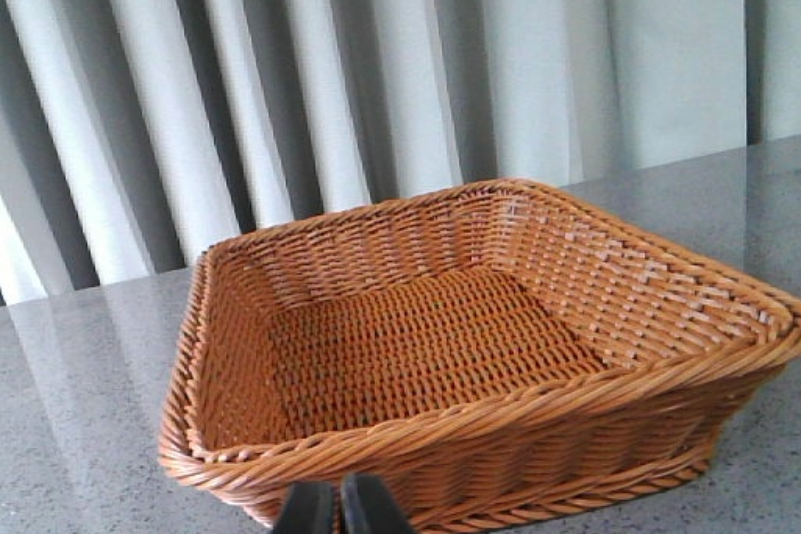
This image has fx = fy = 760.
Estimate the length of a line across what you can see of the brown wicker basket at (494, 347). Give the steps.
Actual span ≈ 24.1 cm
Edge pixels: (163, 414), (796, 299)
Span in the image = √((796 − 163)² + (414 − 299)²) = 643 px
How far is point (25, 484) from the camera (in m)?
0.413
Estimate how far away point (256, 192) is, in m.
0.753
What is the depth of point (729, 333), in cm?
31.0
